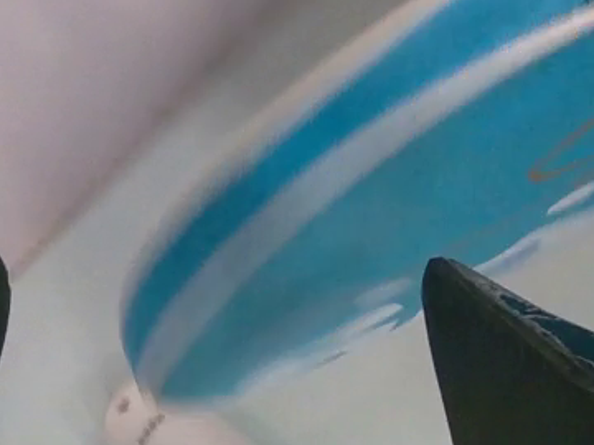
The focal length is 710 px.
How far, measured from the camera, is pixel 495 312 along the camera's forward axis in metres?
0.115

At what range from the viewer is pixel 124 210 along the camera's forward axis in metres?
0.643

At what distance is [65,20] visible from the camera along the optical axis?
561mm

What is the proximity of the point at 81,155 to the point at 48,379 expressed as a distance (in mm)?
209

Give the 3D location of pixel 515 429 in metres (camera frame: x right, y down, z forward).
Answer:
(0.031, 0.030, 0.107)

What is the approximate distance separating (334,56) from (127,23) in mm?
182

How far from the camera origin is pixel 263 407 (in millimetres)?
517

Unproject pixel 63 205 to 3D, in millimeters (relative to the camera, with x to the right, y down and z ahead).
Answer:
(-230, -17, 678)

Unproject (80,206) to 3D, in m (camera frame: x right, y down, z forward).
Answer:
(-0.211, -0.015, 0.670)

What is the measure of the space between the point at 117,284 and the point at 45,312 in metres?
0.082

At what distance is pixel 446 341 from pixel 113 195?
55.9 cm

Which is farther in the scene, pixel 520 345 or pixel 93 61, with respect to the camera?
pixel 93 61

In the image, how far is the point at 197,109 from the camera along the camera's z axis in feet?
2.155

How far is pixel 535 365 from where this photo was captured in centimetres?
10.0

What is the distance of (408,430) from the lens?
0.472 meters

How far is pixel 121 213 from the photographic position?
645 millimetres

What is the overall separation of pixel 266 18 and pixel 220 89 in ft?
0.269

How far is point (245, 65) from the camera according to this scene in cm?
65.3

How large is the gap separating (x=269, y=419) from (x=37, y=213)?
32.1 centimetres
